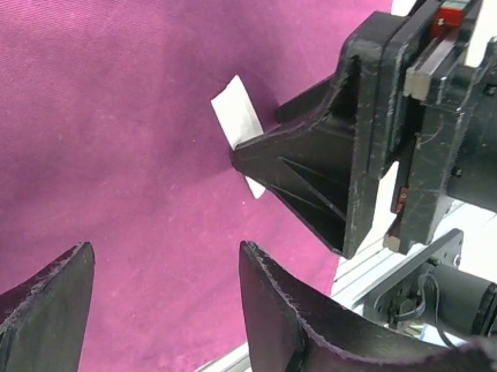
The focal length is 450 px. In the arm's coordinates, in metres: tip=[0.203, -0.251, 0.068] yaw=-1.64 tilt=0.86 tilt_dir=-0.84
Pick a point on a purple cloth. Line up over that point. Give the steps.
Purple cloth: pixel (27, 53)
Spot straight below the gripper: (88, 206)
Gap right in the picture ~ -0.021 m
Gap up in the picture ~ 0.062 m
Picture right, in the arm's axes = (cos(yaw), sin(yaw)) = (cos(-1.64), sin(-1.64)) = (-0.069, -0.998)
Picture up, in the arm's axes = (-sin(yaw), cos(yaw)) = (0.998, -0.069)
Move = gap right * picture right + gap up * picture up = -0.021 * (-0.069, -0.998) + 0.062 * (0.998, -0.069) = (0.063, 0.017) m
New position = tip + move = (0.203, -0.251) + (0.063, 0.017) = (0.266, -0.234) m
Distance to move = sqrt(0.063**2 + 0.017**2) = 0.065 m
Lined up to begin with (within 0.02 m)? 0.065 >= 0.02, so no
